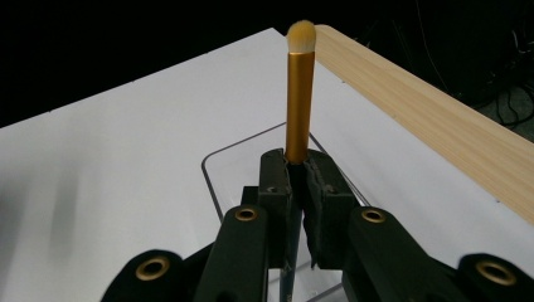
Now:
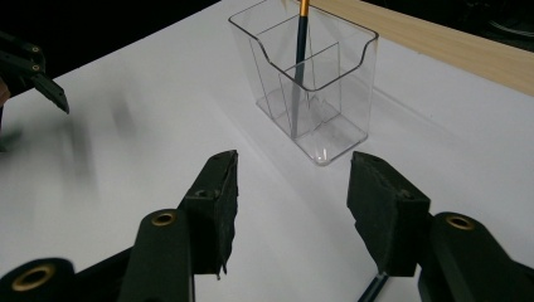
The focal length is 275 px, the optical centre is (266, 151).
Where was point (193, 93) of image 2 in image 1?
[162, 197]
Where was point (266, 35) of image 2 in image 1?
hidden
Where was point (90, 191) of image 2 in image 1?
out of view
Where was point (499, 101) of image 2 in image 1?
out of view
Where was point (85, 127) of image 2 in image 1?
[15, 217]
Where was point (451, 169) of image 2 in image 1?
out of view
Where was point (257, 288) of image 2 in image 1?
out of view
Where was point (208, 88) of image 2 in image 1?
[184, 193]
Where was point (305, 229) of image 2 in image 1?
out of view
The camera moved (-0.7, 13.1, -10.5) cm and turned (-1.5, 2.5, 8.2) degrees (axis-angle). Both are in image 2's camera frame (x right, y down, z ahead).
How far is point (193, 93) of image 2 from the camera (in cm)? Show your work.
Match in image 1: (162, 197)
Lens distortion: small
Without the rotation = (162, 197) rotated by (1.5, -2.5, -8.2) degrees = (156, 206)
Disparity in y = 206 - 93 = 113 px
Pixels from centre = 206 - 151 = 55 px
Depth = (focal length × move down - pixels from centre × move ahead) / disparity = (275 × 13.1 - 55 × (-10.5)) / 113 = (3602.5 - (-577.5)) / 113 = 4180 / 113 = 37.0 cm
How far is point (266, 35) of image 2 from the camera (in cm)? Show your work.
Match in image 1: hidden, so can't triangulate
Estimated depth ≈ 23.3 cm
